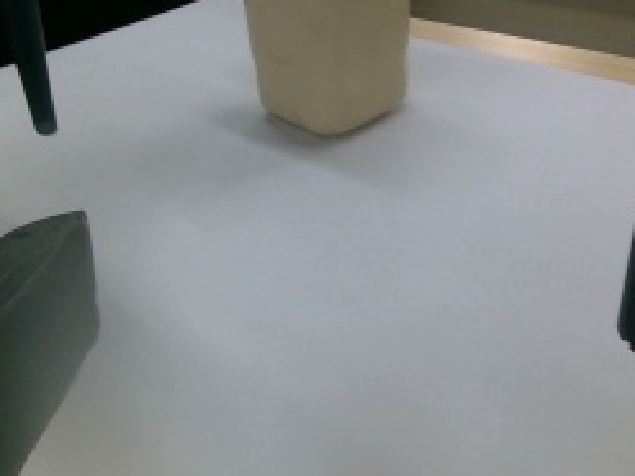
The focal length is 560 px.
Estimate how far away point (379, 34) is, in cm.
32.5
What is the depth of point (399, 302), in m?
0.231
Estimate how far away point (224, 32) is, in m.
0.545
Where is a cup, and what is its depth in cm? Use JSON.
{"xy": [325, 3], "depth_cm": 29.6}
